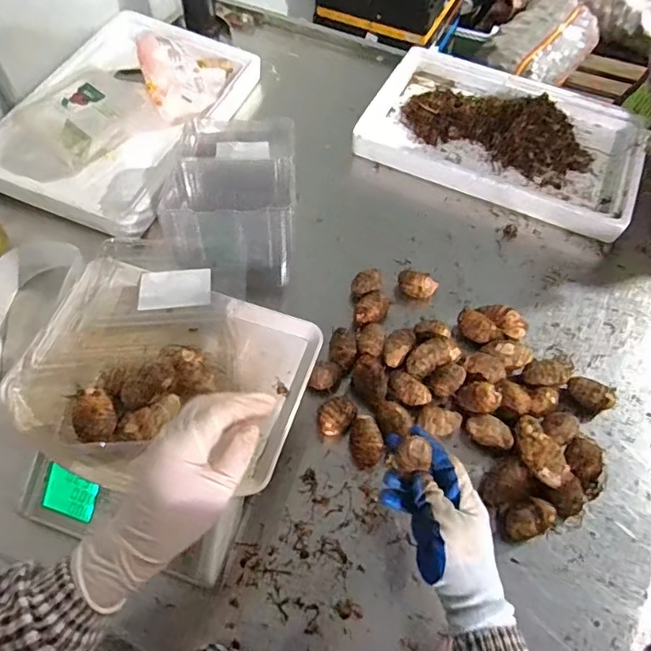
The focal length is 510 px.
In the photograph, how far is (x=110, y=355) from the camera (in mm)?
563

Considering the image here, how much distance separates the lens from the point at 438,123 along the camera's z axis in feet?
3.037

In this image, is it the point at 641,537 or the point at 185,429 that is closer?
the point at 185,429

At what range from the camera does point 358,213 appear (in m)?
0.847

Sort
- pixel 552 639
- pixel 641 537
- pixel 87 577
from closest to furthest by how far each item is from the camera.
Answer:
pixel 87 577 < pixel 552 639 < pixel 641 537

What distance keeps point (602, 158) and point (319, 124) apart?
516 mm

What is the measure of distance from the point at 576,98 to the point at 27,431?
1.053 meters

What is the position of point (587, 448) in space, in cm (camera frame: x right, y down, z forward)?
(31.7, 14.8, 62.4)

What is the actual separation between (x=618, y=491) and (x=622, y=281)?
0.342 metres

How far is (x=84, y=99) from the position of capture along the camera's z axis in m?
0.812

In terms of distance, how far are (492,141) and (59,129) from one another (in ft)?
2.416

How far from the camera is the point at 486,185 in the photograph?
0.843 metres

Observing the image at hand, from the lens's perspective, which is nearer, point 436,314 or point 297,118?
point 436,314

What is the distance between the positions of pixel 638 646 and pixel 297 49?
1138mm

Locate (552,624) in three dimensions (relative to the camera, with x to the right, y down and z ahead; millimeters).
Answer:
(246, 323, 563)

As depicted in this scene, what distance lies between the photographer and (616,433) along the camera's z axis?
2.235 ft

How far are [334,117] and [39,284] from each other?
58.6 centimetres

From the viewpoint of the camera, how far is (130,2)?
3.321 feet

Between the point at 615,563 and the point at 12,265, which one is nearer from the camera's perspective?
the point at 615,563

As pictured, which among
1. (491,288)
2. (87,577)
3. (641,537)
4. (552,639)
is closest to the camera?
(87,577)

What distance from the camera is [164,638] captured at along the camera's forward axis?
533 millimetres

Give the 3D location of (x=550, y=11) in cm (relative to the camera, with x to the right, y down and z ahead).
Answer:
(92.8, -129.7, 207.6)

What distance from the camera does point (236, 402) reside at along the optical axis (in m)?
0.369
